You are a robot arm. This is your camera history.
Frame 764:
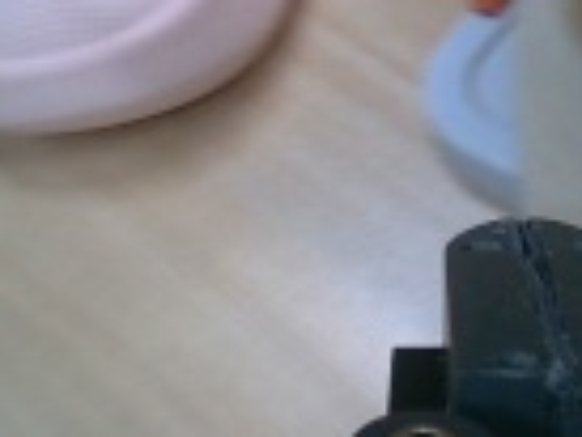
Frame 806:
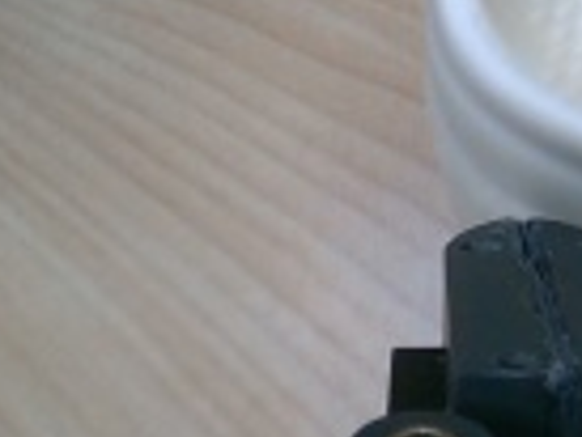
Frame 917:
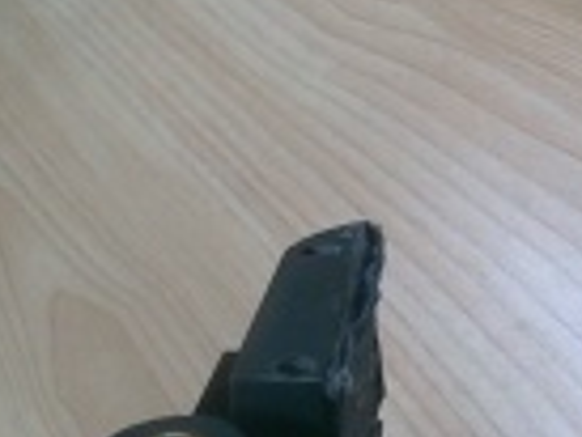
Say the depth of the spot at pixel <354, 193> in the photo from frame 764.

19.4 centimetres or so.

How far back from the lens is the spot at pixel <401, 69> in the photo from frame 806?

Depth: 18.7 centimetres.

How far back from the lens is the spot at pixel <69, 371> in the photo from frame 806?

Approximately 17.8 centimetres.

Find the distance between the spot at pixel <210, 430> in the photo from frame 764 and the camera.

About 17.5 centimetres.

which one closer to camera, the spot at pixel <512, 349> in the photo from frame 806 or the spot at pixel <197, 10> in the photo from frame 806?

the spot at pixel <512, 349> in the photo from frame 806

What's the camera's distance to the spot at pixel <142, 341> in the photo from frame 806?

Approximately 17.6 centimetres.

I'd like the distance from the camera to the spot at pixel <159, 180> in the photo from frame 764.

It's about 21.4 centimetres away.

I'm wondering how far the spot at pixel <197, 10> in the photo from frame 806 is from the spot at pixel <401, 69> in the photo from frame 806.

roughly 5.5 centimetres

